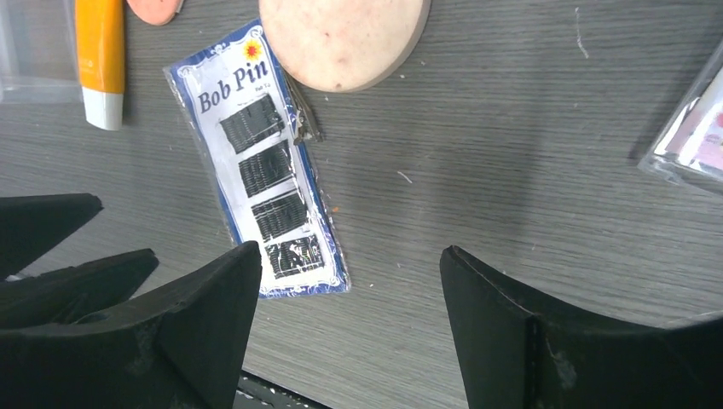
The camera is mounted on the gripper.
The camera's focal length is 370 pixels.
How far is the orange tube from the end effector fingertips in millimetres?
238 mm
